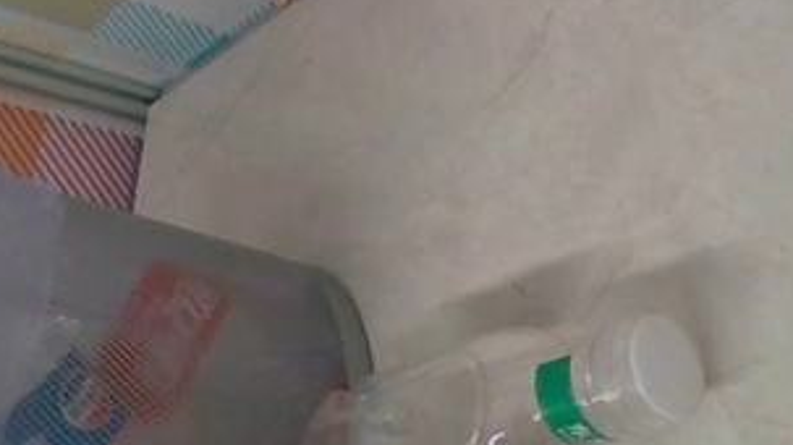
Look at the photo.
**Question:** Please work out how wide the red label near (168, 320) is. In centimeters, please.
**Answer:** 4 centimeters.

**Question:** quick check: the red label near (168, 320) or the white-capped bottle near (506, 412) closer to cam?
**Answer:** The white-capped bottle.

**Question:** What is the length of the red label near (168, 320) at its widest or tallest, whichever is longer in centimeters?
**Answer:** 7 centimeters.

